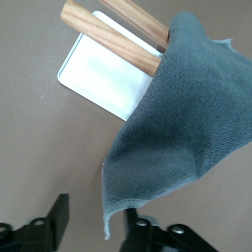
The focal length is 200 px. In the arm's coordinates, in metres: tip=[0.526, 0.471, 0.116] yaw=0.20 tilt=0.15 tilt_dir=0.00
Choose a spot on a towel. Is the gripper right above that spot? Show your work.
Towel: at (196, 131)
Spot straight below the gripper: (88, 164)
Gap right in the picture ≈ 0.074 m
Gap up in the picture ≈ 0.059 m
Picture right, in the arm's axes = (cos(yaw), sin(yaw)) = (cos(0.20), sin(0.20)) = (0.980, 0.199)
Picture up, in the arm's axes = (-sin(yaw), cos(yaw)) = (-0.199, 0.980)
Move = gap right · picture right + gap up · picture up = 0.074 · (0.980, 0.199) + 0.059 · (-0.199, 0.980) = (0.061, 0.073) m
Target = tip + move = (0.526, 0.471) + (0.061, 0.073) = (0.587, 0.544) m
Distance to move = √(0.061² + 0.073²) = 0.095 m
Lined up (within 0.02 m)? 0.095 ≥ 0.02, so no
